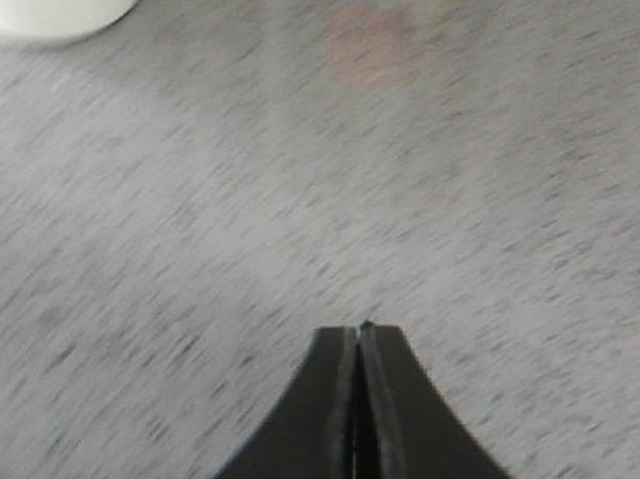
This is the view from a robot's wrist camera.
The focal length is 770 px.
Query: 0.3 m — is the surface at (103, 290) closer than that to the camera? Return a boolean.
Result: True
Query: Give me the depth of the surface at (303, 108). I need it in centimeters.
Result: 29.5 cm.
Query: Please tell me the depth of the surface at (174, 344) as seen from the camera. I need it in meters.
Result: 0.233 m.
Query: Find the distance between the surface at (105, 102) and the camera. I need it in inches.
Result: 11.4 in.
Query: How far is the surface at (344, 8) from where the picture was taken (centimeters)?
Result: 33.2 cm.
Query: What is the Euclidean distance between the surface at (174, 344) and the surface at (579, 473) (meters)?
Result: 0.121 m.
